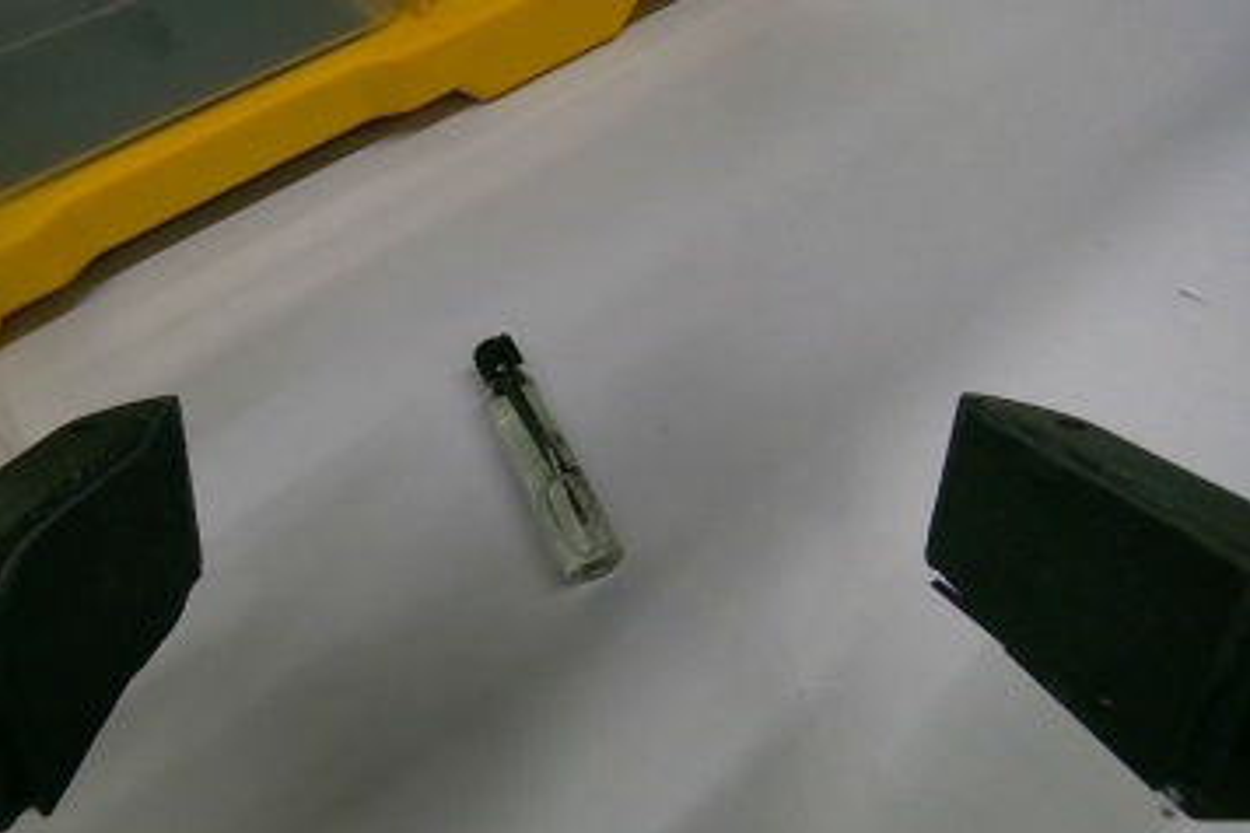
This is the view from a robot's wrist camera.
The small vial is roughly 11 millimetres across.
